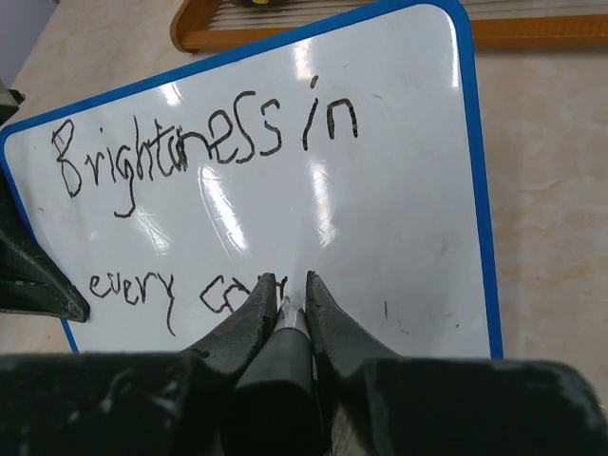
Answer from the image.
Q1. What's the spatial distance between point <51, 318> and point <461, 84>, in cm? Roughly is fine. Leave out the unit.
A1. 43

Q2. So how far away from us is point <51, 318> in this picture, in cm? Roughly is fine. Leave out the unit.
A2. 39

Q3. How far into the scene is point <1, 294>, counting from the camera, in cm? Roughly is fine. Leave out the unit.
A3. 27

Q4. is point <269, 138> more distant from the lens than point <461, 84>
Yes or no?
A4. yes

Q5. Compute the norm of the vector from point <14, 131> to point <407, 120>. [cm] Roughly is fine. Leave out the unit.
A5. 25

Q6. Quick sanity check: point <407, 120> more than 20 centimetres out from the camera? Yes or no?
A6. no

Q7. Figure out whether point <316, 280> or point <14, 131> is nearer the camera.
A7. point <316, 280>

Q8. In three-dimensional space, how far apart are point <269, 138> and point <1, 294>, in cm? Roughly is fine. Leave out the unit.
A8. 24

